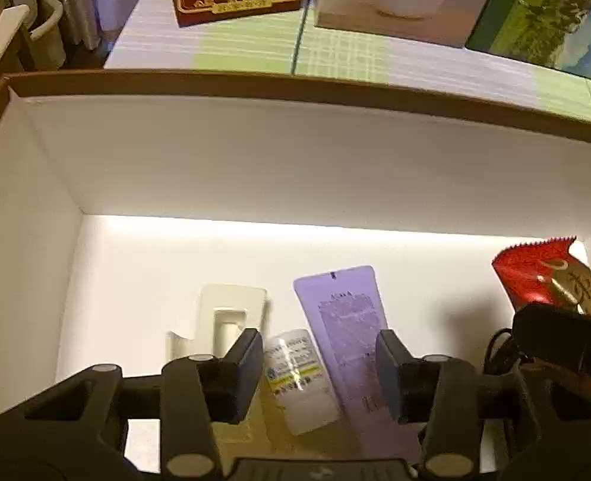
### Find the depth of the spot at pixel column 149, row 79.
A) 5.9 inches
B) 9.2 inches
A

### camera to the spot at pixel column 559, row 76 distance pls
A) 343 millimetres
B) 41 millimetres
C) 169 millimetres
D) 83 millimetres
A

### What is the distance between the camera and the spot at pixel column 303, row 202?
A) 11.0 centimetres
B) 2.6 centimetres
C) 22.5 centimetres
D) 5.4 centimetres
C

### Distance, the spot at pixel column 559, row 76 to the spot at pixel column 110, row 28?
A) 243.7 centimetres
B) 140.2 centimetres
B

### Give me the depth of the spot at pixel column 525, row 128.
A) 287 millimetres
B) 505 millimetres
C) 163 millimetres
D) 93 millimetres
C

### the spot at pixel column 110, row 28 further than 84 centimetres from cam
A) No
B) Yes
B

